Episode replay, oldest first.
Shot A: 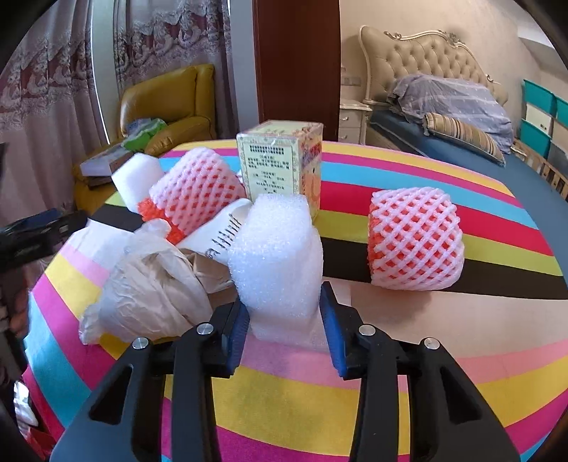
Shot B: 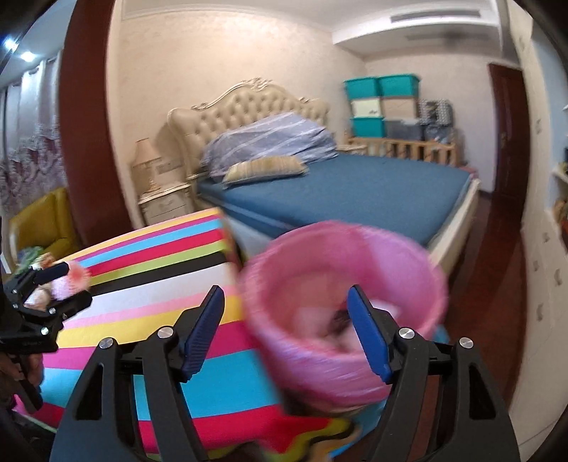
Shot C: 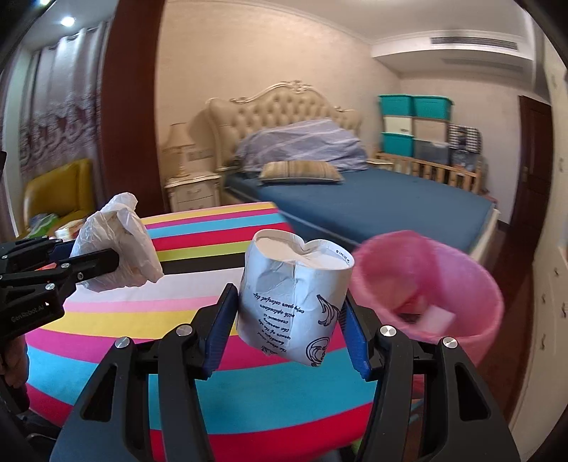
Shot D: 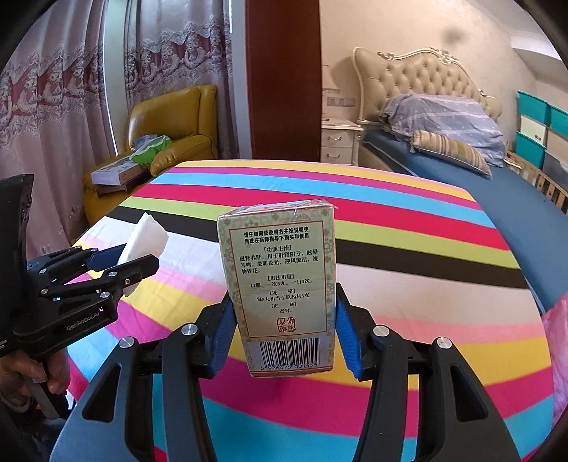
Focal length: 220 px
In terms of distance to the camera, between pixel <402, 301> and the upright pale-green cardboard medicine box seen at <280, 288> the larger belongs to pixel <402, 301>.
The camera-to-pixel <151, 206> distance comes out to 36.5 cm.
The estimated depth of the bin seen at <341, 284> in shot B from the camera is 35.5 cm.
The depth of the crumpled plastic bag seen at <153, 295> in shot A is 10.5 cm.
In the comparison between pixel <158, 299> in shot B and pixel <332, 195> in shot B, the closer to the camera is pixel <158, 299> in shot B.
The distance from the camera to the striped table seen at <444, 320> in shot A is 12.5 cm.
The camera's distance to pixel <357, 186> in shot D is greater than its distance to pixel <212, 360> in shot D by 32.8 cm.
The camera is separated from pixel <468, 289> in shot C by 24.7 cm.
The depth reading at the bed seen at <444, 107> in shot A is 102.6 cm.
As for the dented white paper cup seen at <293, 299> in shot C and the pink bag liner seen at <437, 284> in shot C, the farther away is the pink bag liner.
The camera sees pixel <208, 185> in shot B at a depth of 166.9 cm.
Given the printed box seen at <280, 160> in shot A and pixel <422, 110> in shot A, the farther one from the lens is pixel <422, 110> in shot A.
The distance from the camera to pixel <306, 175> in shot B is 138.7 cm.
